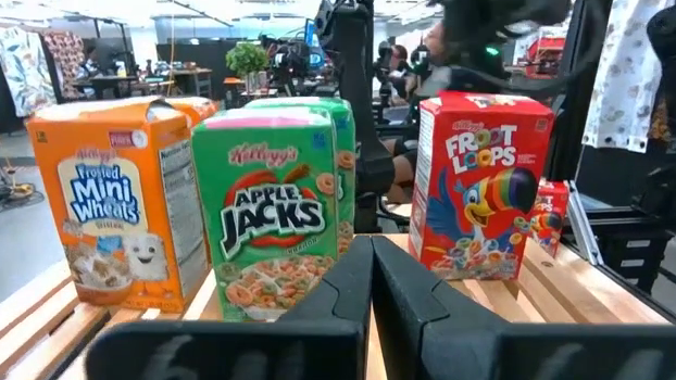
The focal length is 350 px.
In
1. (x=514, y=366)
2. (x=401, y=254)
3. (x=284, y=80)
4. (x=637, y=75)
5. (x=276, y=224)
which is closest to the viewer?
(x=514, y=366)

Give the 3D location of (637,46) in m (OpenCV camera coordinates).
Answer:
(2.145, -1.031, 2.477)

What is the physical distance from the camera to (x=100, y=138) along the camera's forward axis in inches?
7.56

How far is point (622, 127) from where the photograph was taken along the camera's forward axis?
2.620 metres

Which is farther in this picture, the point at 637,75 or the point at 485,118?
the point at 637,75

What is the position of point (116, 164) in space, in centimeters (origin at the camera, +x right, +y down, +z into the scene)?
(-12.3, -1.4, 19.5)

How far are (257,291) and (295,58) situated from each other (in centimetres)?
154.0

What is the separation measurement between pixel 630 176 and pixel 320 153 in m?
3.228

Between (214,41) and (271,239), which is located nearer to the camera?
(271,239)

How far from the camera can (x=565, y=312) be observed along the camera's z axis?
0.217m

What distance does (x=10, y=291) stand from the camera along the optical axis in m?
1.892

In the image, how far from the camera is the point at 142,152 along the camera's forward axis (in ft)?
0.630

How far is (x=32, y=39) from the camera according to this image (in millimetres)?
5116

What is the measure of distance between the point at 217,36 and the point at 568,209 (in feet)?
16.339

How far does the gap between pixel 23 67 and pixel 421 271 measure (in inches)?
271.45

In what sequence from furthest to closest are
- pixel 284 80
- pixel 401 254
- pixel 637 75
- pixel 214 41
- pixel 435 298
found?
pixel 214 41 > pixel 637 75 > pixel 284 80 > pixel 401 254 > pixel 435 298

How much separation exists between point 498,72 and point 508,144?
0.867 ft

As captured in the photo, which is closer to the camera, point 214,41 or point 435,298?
point 435,298

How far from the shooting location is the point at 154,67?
15.821 ft

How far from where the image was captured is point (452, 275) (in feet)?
0.812

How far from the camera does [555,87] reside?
0.391 metres

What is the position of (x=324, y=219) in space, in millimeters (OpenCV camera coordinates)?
(-7, 16, 192)

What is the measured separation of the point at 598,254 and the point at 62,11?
6150 mm
